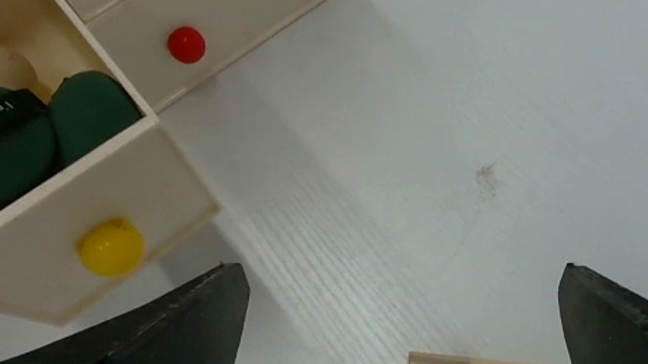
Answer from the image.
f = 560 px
Prompt: If the image were mistakenly rotated 180 degrees, which side of centre would the red knob land on, left or right?
Response: right

Prompt: With 12 o'clock as straight ahead, which is closer to the direction of the red knob for a viewer in front of the camera looking back at it: 3 o'clock or 9 o'clock?
Response: 3 o'clock

Prompt: Which side of the smooth beige wooden box at pixel (13, 265) would you tap to send it toward the middle of the picture, right or left?
Response: left

